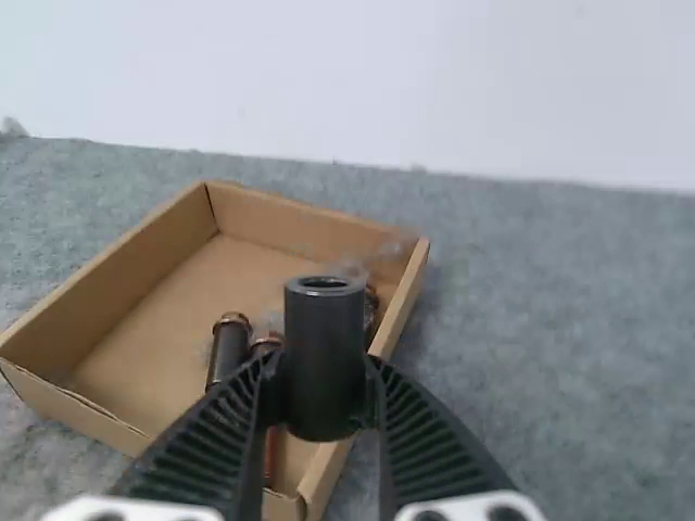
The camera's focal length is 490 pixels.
The Euclidean distance from the white wall at pixel (434, 77) to the black sleeve at pixel (324, 353) measures 28.3 cm.
In this image, the spot at pixel (601, 459) is behind the black sleeve at pixel (324, 353) by roughly 10.4 cm.
Along the camera's viewing axis, the spot at pixel (333, 197) is 36.5 cm out.
The white wall at pixel (434, 77) lies at roughly 34.4 cm from the camera.
The front-to-back separation from the spot at pixel (201, 487) back to the spot at pixel (84, 168) is 31.2 cm.
The vector from the spot at pixel (528, 246) to the spot at pixel (91, 103) has a length of 36.2 cm.
Measured from the camera, the closer of the spot at pixel (528, 246) and the spot at pixel (91, 103) is the spot at pixel (528, 246).
